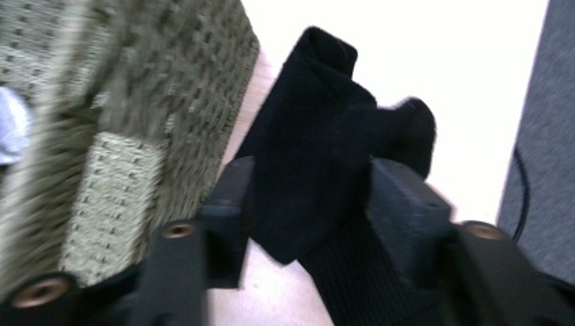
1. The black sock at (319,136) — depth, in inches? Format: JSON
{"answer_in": 6.8}
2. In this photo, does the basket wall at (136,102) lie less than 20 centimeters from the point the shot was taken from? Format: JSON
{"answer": true}
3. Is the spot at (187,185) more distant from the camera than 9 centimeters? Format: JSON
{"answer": true}
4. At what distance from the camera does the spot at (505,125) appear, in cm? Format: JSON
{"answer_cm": 16.9}
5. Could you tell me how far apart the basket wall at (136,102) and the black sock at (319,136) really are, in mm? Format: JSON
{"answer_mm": 101}
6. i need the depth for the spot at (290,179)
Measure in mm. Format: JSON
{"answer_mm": 178}
